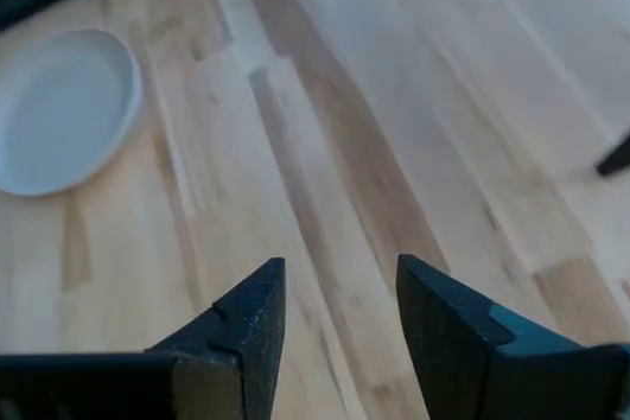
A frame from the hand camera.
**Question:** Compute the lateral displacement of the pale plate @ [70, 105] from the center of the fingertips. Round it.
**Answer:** Left by 26cm.

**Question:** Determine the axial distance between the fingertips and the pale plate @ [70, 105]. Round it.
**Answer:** About 32cm.

